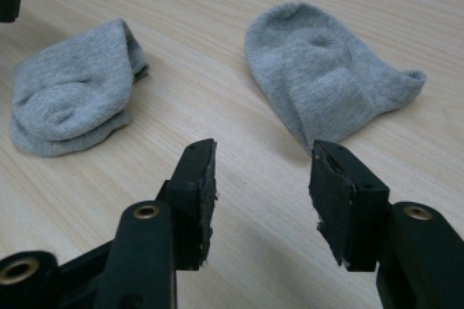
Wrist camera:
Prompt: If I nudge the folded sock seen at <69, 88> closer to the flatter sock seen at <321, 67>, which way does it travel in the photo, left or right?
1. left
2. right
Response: 2

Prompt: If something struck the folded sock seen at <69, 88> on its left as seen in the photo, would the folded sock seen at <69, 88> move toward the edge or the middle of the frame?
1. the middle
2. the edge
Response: 1

